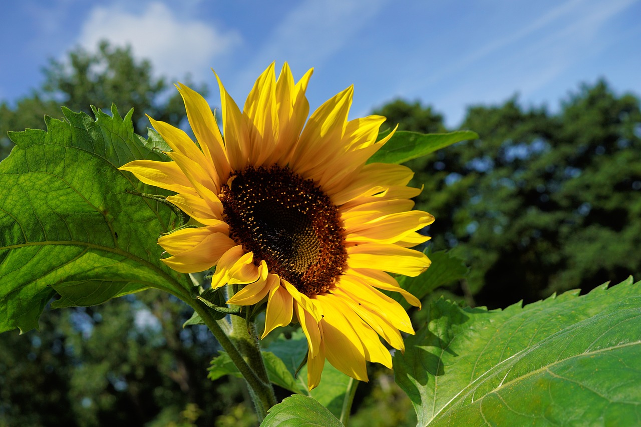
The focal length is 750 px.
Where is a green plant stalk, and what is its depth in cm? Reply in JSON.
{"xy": [237, 358], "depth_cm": 39.5}
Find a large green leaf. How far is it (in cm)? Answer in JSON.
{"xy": [417, 145], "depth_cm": 45.2}
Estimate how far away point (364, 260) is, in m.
0.44
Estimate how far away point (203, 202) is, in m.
0.38
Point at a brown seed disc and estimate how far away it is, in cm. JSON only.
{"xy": [286, 226], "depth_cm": 47.3}
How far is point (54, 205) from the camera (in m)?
0.38
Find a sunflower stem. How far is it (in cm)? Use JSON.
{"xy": [252, 357], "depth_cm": 41.0}
